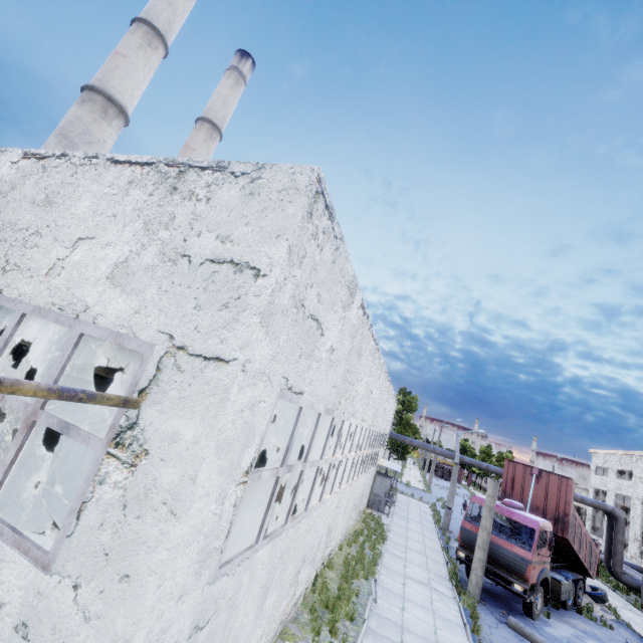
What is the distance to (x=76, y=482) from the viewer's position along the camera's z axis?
4.12m

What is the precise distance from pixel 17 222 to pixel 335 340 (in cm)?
596

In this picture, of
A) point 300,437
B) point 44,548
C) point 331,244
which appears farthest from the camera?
point 300,437

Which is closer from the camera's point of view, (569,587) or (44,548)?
(44,548)

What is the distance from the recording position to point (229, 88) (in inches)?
1113

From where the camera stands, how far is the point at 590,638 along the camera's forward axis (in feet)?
43.1

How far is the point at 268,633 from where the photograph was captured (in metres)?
6.71

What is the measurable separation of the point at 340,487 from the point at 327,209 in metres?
9.76

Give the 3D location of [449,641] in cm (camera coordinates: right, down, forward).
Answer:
(379, 946, 951)

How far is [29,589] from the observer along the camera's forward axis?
10.6 ft

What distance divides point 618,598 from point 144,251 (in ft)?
108

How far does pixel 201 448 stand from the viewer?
3.29m

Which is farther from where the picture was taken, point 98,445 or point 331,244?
point 331,244

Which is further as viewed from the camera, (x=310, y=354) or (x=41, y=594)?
(x=310, y=354)

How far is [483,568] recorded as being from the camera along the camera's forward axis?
13.1 metres

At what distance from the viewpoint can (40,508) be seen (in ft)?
29.9

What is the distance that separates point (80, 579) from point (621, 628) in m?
24.2

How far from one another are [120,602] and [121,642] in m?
0.29

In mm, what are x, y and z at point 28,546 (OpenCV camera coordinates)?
(-3135, 2404, 3441)

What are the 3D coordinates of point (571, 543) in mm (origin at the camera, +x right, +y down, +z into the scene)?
(11685, 10368, 15047)

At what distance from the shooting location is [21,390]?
99.7 inches

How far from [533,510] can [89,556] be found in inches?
775

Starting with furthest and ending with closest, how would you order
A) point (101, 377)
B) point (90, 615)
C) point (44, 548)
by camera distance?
point (101, 377)
point (44, 548)
point (90, 615)
